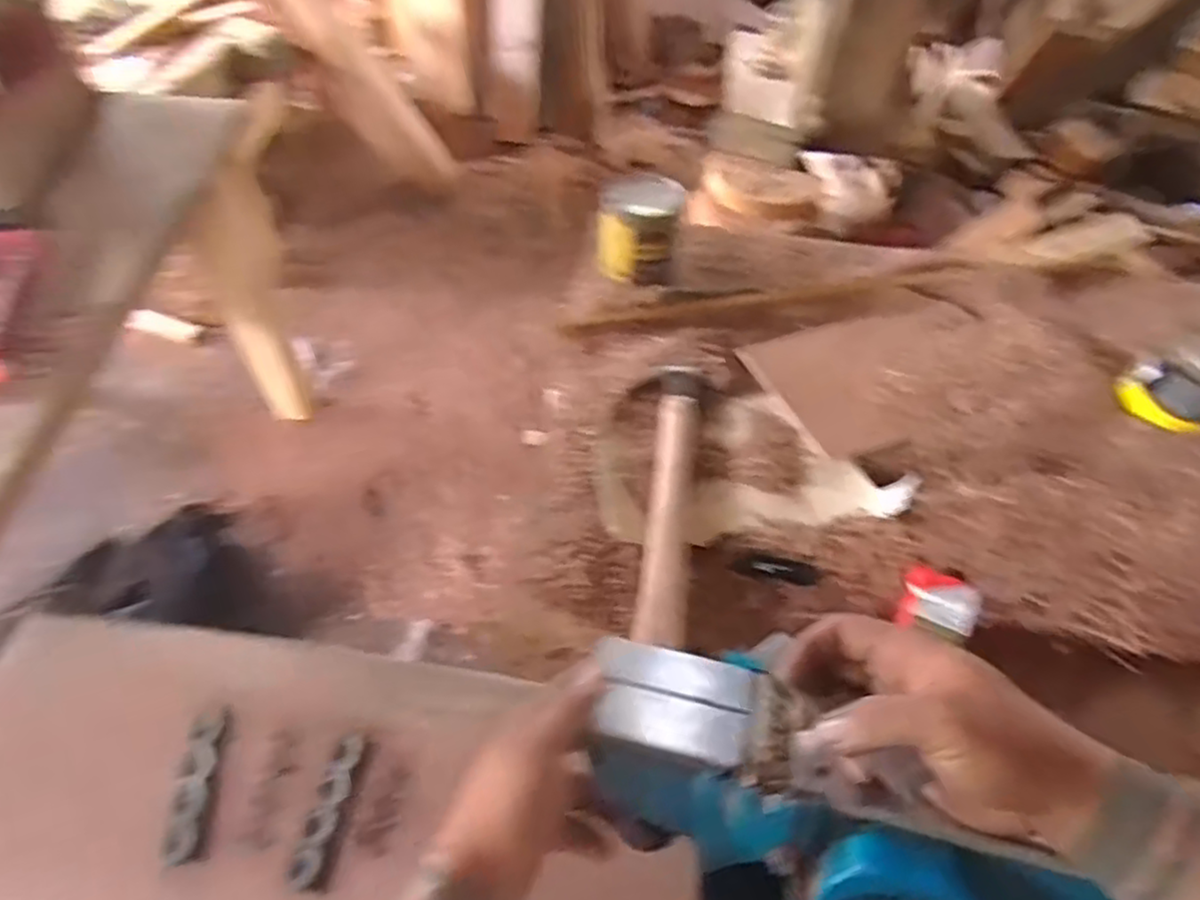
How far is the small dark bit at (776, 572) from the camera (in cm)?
76.5
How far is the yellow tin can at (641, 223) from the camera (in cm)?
100.2
